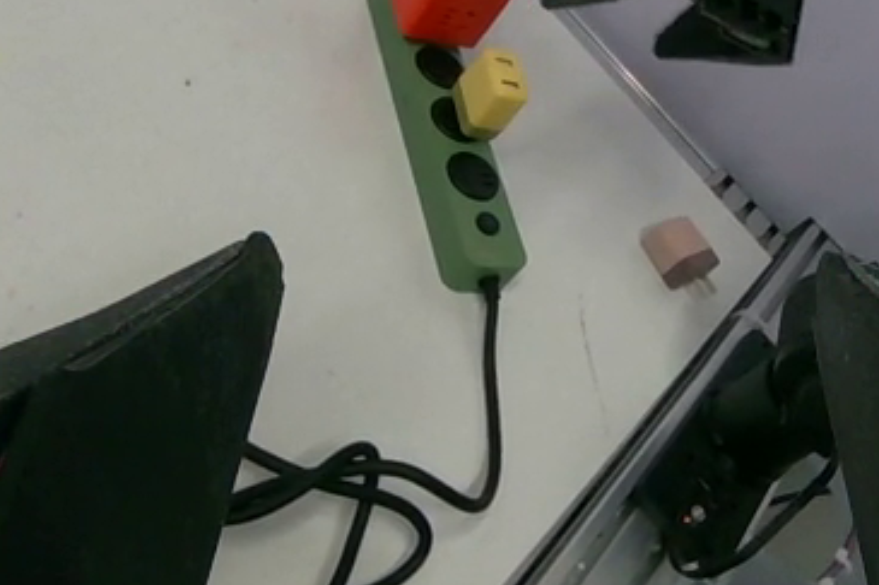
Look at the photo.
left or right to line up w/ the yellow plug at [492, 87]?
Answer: Left.
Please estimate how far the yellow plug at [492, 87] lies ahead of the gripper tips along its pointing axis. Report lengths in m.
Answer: 0.314 m.
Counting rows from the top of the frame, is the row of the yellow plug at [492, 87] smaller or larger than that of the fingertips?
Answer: Smaller.
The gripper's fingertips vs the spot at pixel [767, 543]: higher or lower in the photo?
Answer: Higher.
